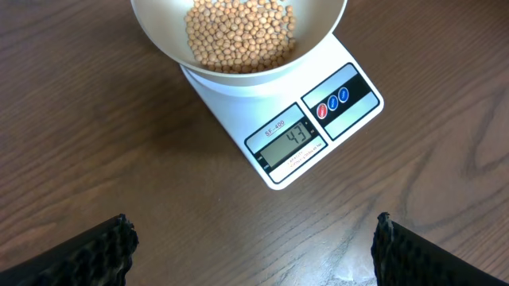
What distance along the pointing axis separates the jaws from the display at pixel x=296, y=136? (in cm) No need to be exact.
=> Estimated 17 cm.
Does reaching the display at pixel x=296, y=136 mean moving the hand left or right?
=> Confirmed: right.
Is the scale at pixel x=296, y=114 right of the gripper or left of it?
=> Right, no doubt.
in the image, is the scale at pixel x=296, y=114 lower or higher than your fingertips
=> In the image, the scale at pixel x=296, y=114 appears higher than the fingertips.
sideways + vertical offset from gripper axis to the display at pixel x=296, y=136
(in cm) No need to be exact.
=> You'd move 4 cm right and 4 cm down.
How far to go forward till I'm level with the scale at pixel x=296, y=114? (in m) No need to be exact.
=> Something like 0.18 m.
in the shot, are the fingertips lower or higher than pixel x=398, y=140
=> In the shot, the fingertips appear lower than pixel x=398, y=140.
